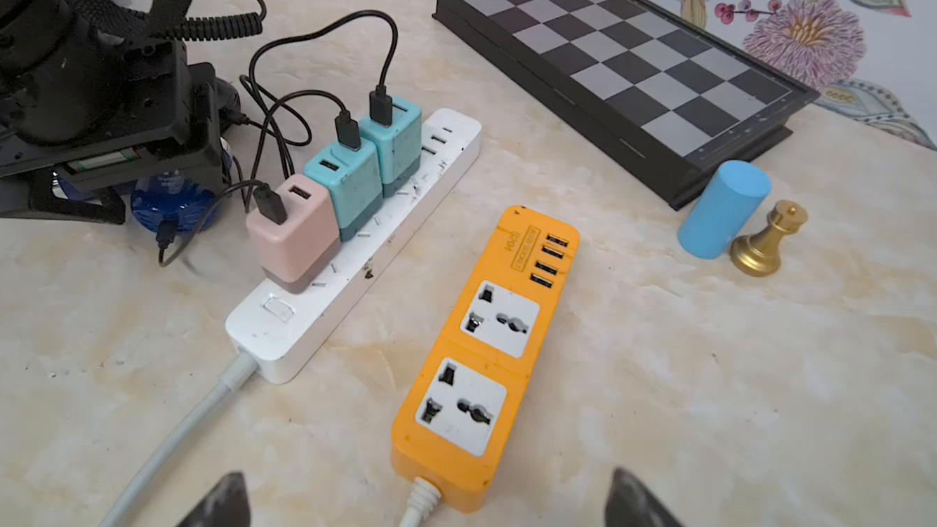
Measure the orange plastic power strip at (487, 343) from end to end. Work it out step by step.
Physical size ≈ 16.0 cm
Endpoints: (430, 482), (541, 214)
Size in the image = √((541 − 430)² + (482 − 214)²) = 290 px
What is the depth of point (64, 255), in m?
0.301
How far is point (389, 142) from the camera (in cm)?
27.5
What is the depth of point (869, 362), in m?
0.276
